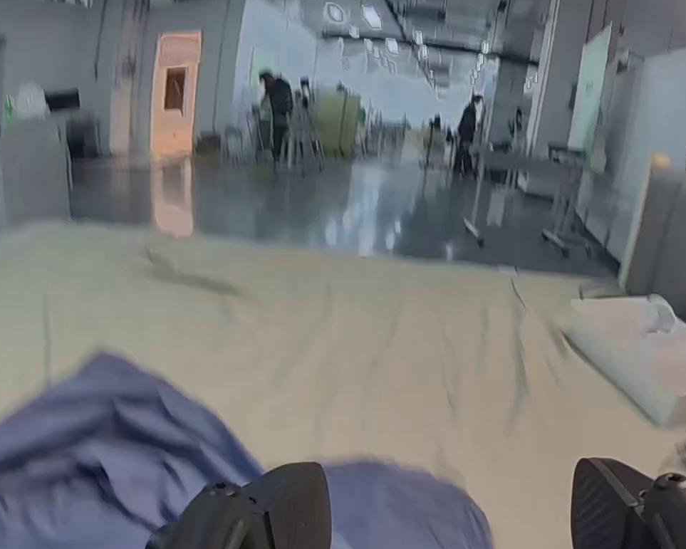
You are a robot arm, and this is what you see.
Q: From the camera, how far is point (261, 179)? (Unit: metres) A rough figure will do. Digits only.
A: 5.2
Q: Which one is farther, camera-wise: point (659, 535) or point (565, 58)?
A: point (565, 58)
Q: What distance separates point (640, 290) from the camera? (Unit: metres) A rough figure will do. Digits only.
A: 0.8
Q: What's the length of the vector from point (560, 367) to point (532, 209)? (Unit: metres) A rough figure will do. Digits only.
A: 4.7
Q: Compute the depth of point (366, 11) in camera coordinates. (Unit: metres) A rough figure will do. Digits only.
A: 6.6
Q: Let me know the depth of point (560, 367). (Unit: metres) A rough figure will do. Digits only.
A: 0.6
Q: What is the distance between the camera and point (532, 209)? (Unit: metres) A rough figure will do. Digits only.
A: 4.7
